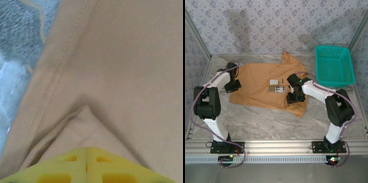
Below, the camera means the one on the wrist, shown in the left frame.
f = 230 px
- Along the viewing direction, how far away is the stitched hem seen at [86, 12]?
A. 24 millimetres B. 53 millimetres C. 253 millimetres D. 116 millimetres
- D
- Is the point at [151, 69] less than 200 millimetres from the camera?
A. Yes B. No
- A
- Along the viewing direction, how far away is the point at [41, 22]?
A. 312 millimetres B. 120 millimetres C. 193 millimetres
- B
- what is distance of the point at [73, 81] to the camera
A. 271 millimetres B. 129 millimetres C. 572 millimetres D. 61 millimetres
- B
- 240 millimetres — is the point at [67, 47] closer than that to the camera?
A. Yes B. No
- A
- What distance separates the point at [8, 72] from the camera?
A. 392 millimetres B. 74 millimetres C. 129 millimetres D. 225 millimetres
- C
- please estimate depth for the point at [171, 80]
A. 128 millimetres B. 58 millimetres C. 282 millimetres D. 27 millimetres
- A
